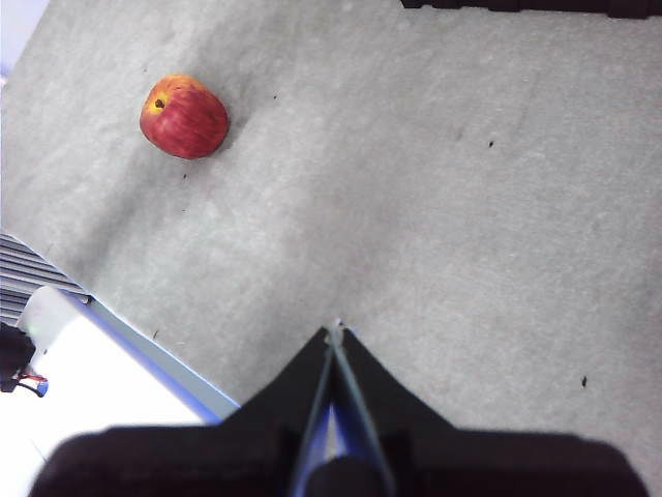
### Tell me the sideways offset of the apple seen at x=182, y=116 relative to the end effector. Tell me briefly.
0.137 meters left to line up with the apple seen at x=182, y=116.

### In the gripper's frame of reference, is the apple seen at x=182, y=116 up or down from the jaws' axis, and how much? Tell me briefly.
Target offset 0.031 meters up.

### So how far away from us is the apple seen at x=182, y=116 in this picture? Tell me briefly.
About 0.411 meters.

